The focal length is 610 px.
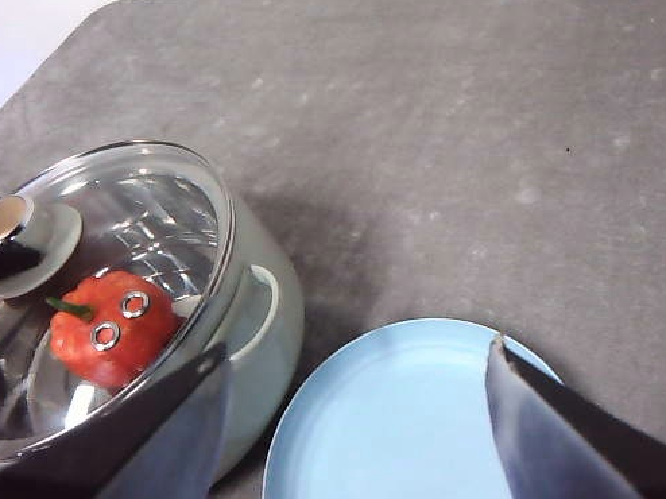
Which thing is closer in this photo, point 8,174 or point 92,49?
point 8,174

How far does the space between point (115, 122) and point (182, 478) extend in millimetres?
727

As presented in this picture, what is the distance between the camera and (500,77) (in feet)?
1.864

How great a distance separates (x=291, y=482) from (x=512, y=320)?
0.604 ft

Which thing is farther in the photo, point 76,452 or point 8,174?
point 8,174

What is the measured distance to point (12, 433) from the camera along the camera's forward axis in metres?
0.404

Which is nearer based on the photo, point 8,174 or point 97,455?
point 97,455

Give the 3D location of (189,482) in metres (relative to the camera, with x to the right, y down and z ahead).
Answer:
(-0.024, 0.039, 0.105)

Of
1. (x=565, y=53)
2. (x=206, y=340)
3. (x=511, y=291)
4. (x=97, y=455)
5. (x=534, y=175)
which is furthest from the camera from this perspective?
(x=565, y=53)

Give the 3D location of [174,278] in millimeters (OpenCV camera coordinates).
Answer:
(-129, 24, 505)

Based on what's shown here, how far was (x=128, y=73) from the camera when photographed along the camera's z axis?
824 millimetres

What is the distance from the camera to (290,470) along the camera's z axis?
40.2 cm

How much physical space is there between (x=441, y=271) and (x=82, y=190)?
27.5cm

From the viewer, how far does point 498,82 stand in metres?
0.566

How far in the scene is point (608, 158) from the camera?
0.470 metres

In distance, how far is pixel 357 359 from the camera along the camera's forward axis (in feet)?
1.399

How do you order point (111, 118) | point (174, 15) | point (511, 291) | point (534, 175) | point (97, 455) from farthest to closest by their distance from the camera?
1. point (174, 15)
2. point (111, 118)
3. point (534, 175)
4. point (511, 291)
5. point (97, 455)

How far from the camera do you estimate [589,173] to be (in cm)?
46.9

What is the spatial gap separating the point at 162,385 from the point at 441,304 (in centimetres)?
36.0

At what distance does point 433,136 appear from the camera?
1.817ft

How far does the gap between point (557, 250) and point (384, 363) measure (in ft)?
0.497

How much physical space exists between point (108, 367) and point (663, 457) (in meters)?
0.375

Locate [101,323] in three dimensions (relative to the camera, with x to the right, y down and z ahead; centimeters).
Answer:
(-14.9, 4.7, 40.2)
